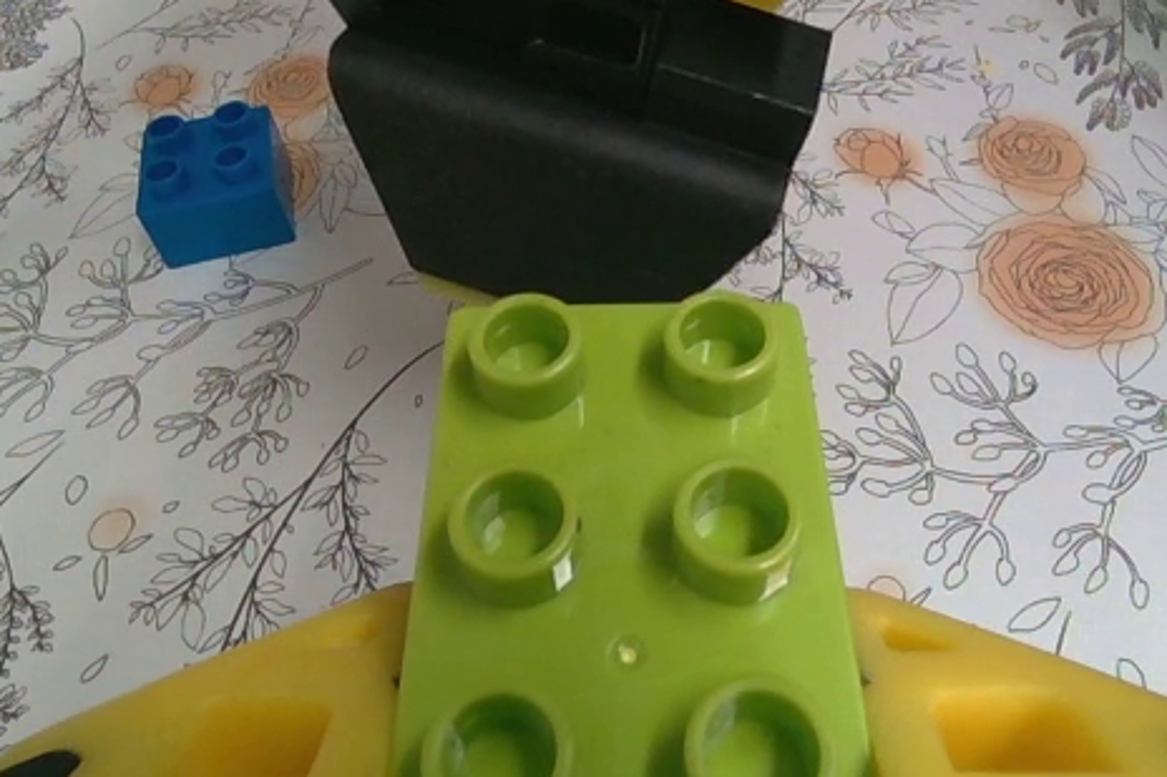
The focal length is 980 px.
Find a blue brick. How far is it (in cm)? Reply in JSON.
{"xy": [215, 177], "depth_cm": 23.0}
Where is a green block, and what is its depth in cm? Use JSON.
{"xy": [635, 680], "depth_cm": 6.8}
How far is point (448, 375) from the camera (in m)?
0.085
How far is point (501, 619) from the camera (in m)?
0.072
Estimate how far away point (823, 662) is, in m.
0.070
